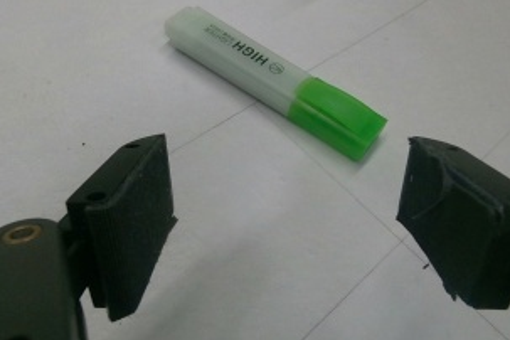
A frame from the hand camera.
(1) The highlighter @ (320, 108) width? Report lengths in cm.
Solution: 2.3 cm.
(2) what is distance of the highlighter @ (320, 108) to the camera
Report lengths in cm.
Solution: 16.1 cm.
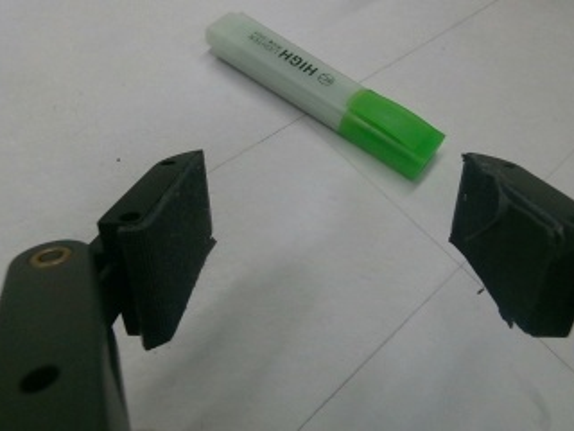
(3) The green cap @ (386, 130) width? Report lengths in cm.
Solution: 2.3 cm.
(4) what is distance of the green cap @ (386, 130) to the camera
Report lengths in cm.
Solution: 15.9 cm.
